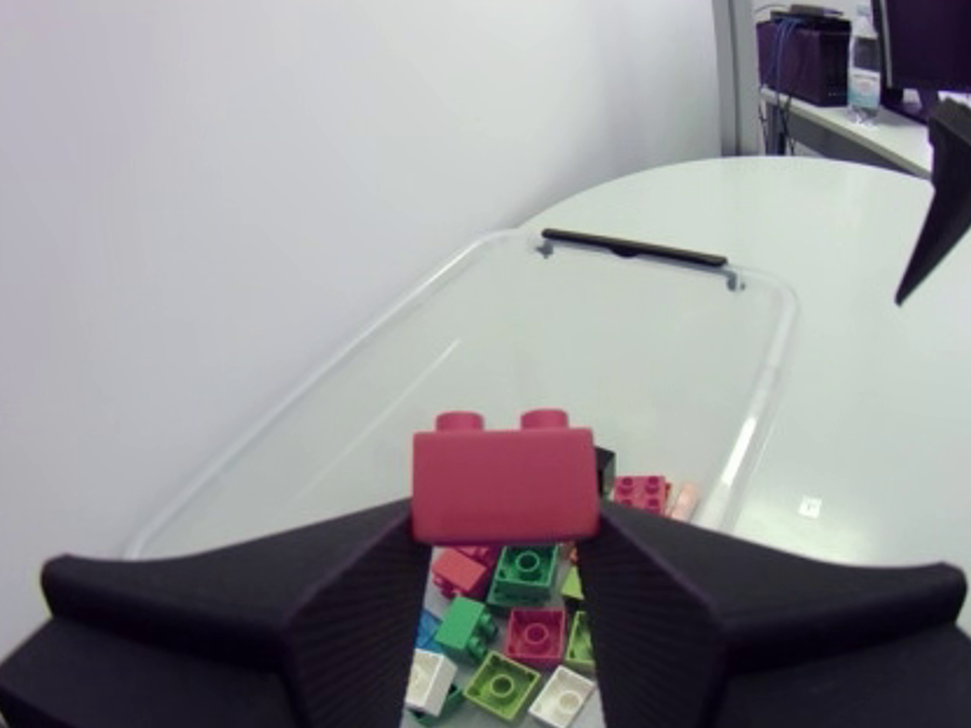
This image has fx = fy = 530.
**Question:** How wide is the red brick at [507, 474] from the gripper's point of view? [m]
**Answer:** 0.019 m

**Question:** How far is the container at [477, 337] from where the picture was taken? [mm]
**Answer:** 308 mm

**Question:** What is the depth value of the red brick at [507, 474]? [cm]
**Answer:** 8.5 cm

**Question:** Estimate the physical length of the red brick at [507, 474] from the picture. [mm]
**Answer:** 31 mm

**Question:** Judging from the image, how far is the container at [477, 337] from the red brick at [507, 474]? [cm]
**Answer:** 22.7 cm

